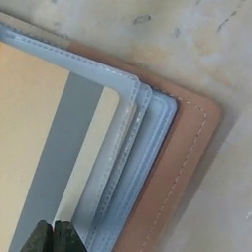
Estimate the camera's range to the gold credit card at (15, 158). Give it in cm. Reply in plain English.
The distance from the camera to the gold credit card at (15, 158) is 15.4 centimeters.
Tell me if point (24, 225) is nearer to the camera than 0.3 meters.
Yep.
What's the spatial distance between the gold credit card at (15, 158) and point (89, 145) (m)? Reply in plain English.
In the real scene, the gold credit card at (15, 158) and point (89, 145) are separated by 0.029 meters, point to point.
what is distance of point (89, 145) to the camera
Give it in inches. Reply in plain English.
Along the camera's viewing axis, point (89, 145) is 5.8 inches out.
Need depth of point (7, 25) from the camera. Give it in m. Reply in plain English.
Seen from the camera, point (7, 25) lies at a depth of 0.163 meters.
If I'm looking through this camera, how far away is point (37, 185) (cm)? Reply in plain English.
Seen from the camera, point (37, 185) lies at a depth of 15.3 centimeters.
